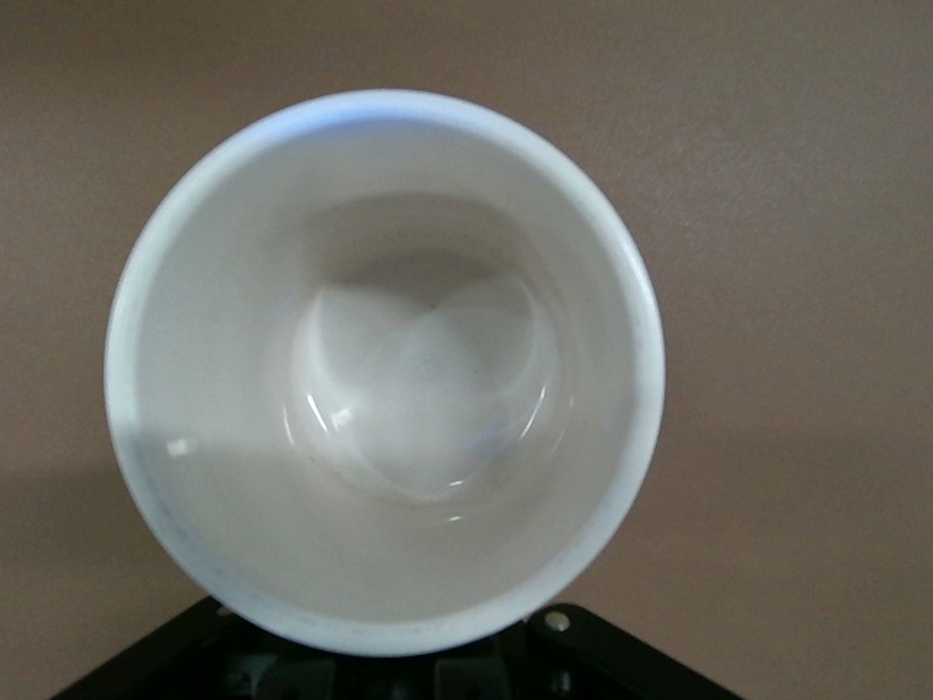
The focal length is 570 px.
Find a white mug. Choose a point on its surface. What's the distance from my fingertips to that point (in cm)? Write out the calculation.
Where the fingertips would meet: pixel (432, 557), depth ≈ 16.4 cm
White mug: pixel (387, 346), depth ≈ 18.2 cm
Ahead = object depth − fingertip depth = 18.2 − 16.4 = 1.8 cm
Right of the fingertips ≈ -1.6 cm
Down from the fingertips ≈ -6.2 cm
Straight-line distance = √(ahead² + right² + down²) = √(1.8² + (-1.6)² + (-6.2)²) = 6.7 cm
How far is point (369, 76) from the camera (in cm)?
19.8
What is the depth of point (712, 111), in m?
0.202
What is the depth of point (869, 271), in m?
0.205
